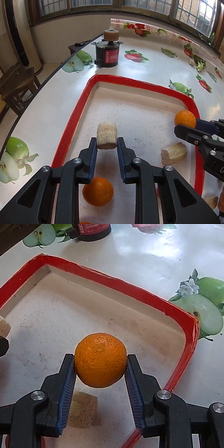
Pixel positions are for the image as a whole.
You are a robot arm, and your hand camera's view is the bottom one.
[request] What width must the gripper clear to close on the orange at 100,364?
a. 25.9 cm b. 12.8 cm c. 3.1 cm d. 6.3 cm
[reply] c
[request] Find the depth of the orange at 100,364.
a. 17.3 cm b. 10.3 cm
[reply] b
